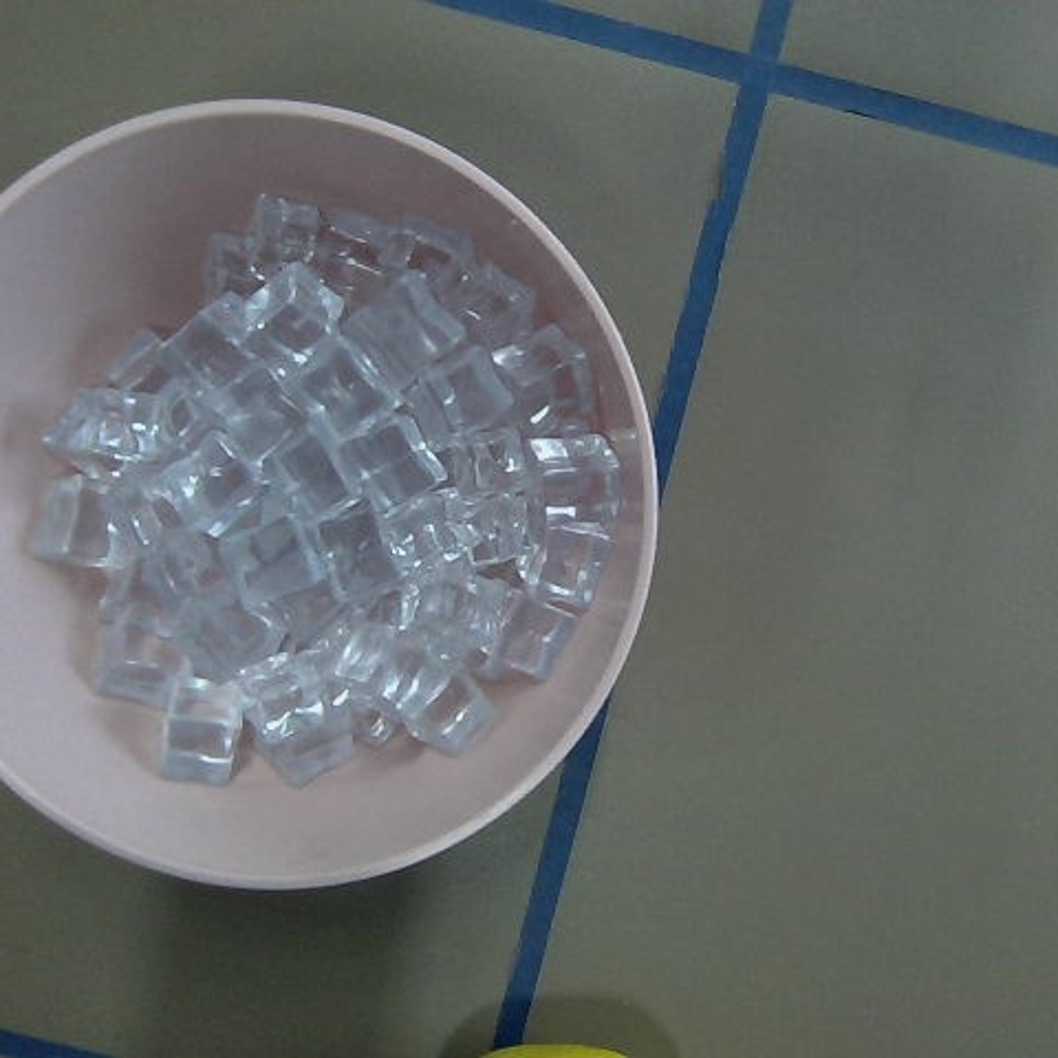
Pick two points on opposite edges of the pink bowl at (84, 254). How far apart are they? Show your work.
Actual span ≈ 20.0 cm
Opposite edges: (293, 102), (293, 887)
Span in pixels = 887 − 102 = 785 px
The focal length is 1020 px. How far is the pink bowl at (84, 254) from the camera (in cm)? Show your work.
Distance = focal length × actual span / span in pixels = 1020 × 20.0 / 785 = 26.0 cm
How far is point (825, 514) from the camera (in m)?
0.35
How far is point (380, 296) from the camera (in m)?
0.30
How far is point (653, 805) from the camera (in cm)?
36.3
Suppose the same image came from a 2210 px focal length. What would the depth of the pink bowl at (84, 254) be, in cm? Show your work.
Distance = focal length × actual span / span in pixels = 2210 × 20.0 / 785 = 56.3 cm
